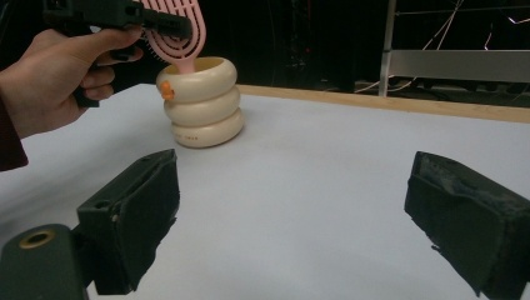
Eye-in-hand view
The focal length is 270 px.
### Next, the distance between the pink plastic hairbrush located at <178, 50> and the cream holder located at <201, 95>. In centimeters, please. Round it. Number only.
6

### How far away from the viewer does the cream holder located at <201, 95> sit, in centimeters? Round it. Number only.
32

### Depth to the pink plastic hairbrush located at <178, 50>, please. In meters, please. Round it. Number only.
0.32

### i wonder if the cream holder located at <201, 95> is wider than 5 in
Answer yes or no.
No

